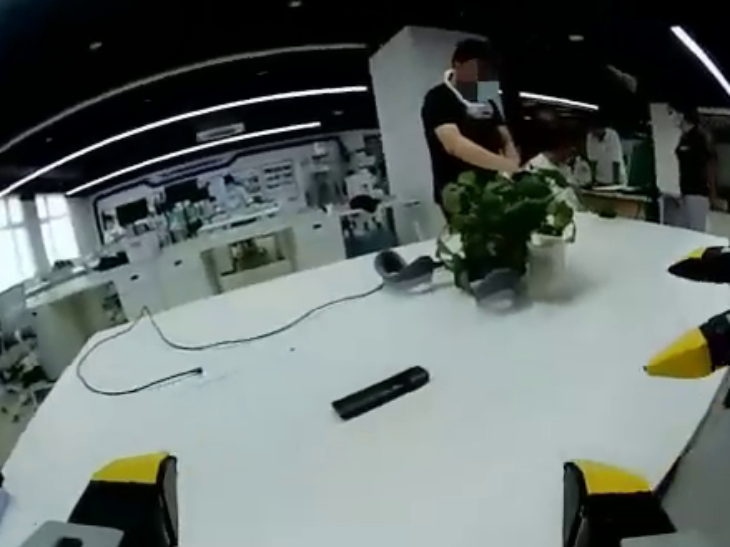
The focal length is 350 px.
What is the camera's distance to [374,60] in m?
3.29

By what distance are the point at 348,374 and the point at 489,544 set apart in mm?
365

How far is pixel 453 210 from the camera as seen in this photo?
2.771ft

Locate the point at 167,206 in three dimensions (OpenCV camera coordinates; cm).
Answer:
(-244.8, -84.0, 380.6)

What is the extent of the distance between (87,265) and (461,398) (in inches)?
148.34

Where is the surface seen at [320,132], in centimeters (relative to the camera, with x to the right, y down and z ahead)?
(-57.9, -181.1, 422.5)

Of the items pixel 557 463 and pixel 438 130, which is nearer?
pixel 557 463

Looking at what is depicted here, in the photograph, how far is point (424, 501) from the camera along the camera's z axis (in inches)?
11.71

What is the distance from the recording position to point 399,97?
3.07m

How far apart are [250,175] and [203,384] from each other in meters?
3.82

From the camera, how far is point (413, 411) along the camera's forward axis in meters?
0.44

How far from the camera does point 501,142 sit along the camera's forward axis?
1626 millimetres

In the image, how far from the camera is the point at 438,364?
544mm

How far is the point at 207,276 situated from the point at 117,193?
253.4 cm

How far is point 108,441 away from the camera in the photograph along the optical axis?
1.381 ft

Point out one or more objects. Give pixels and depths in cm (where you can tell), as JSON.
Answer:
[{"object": "person", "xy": [464, 118], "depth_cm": 152.7}, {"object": "black cable", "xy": [223, 340]}, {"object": "white table", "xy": [489, 492], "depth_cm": 28.8}, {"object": "potted green plant", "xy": [506, 230], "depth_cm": 71.8}, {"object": "slim black remote control", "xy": [381, 393], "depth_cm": 48.0}]

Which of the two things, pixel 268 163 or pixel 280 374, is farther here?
pixel 268 163

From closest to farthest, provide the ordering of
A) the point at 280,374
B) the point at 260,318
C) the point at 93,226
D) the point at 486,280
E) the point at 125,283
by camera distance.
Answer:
the point at 280,374 → the point at 486,280 → the point at 260,318 → the point at 125,283 → the point at 93,226
